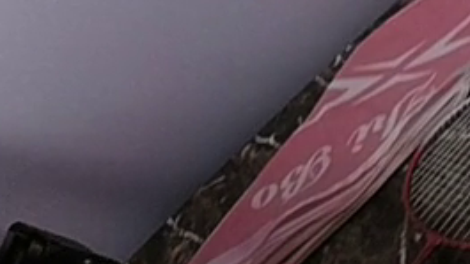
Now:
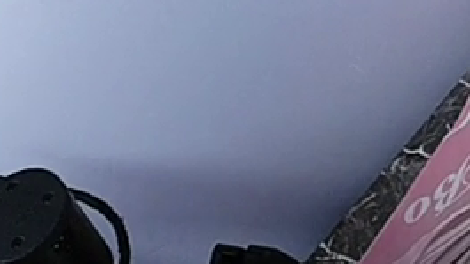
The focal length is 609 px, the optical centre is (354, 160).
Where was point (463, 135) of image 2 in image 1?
[314, 130]
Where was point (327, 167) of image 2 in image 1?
[180, 146]
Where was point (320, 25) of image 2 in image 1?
[190, 9]
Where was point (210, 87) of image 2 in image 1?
[78, 58]
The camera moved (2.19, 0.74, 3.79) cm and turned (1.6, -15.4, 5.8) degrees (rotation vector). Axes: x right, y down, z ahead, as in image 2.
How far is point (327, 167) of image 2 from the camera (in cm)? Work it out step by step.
In image 1: (180, 146)
Lens distortion: too large to triangulate
Depth: about 80.4 cm
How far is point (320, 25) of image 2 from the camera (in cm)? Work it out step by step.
In image 1: (190, 9)
Lens distortion: too large to triangulate
Depth: about 76.1 cm
